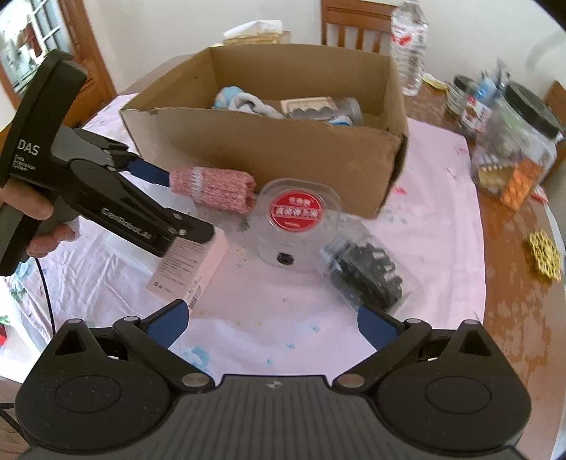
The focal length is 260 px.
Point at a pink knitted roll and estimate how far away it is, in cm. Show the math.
Location: (221, 189)
Endpoints: (209, 205), (216, 168)
Apparent size = sqrt((216 - 209)**2 + (205 - 168)**2) = 38 px
Real size ~ 3.5 cm
Distance = focal length * real size / apparent size = 260 * 3.5 / 38 = 23.9 cm
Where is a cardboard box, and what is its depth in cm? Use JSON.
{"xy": [175, 130], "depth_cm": 23.0}
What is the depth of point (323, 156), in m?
0.21
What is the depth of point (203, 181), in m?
0.23
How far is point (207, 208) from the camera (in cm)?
27.4
